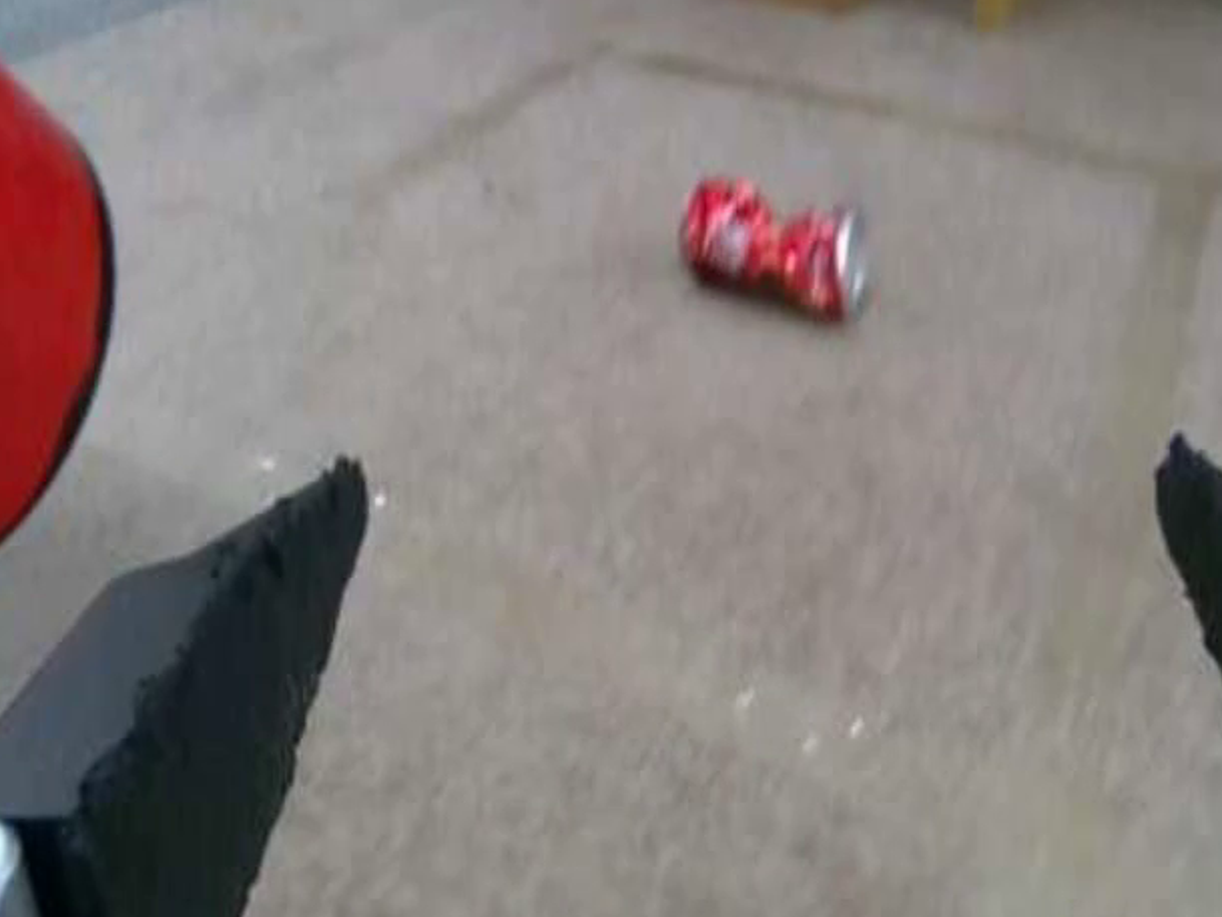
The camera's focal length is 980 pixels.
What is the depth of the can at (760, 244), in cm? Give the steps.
True size ≈ 12.9 cm
Edges: (682, 223), (863, 272)
Size in pixels = sqrt((863 - 682)^2 + (272 - 223)^2) = 188 px
Distance = focal length * true size / size in pixels = 980 * 12.9 / 188 = 67.2 cm
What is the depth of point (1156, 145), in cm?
88.1
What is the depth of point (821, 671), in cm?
45.7
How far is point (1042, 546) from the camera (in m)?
0.516
